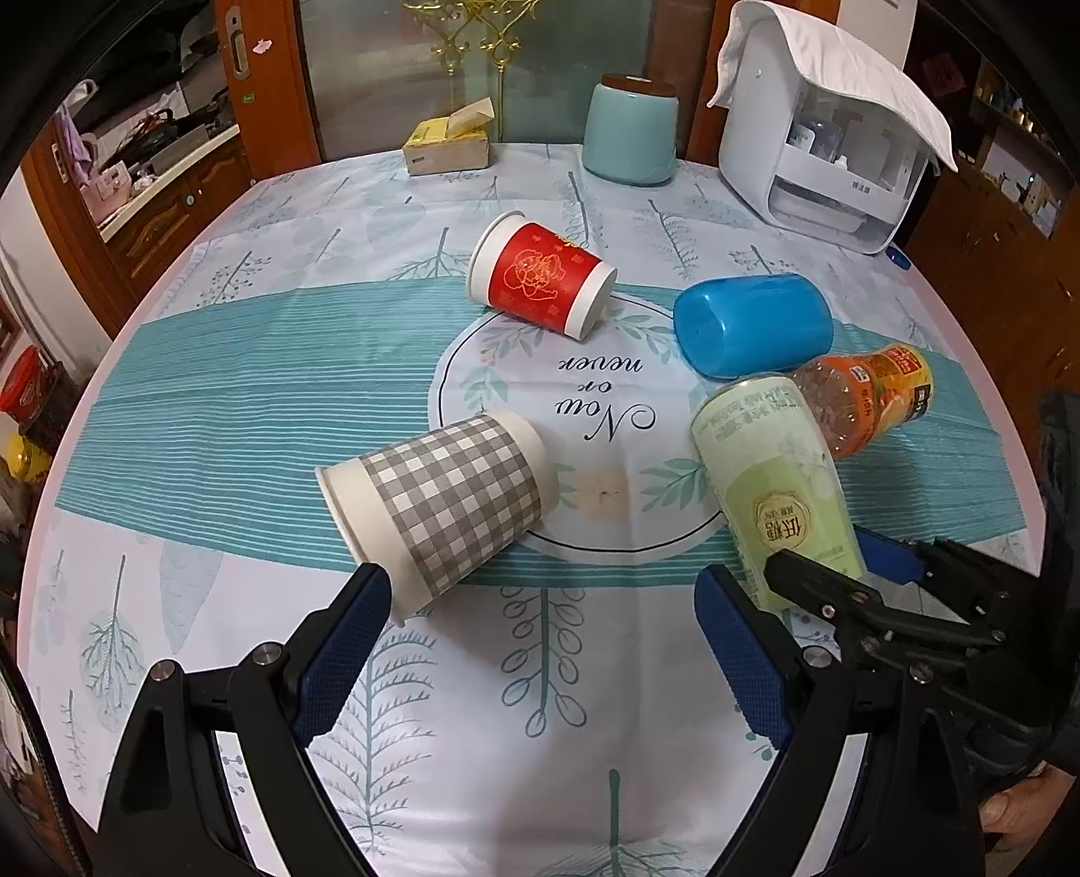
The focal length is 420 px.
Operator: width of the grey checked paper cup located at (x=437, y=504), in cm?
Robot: 5.4 cm
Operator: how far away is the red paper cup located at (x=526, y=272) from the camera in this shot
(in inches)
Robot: 8.8 in
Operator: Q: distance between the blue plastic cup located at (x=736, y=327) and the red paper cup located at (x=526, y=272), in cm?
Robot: 12.7 cm
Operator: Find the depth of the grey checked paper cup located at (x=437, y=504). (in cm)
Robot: 14.1 cm
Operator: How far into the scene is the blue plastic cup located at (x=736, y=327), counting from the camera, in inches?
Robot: 8.4 in
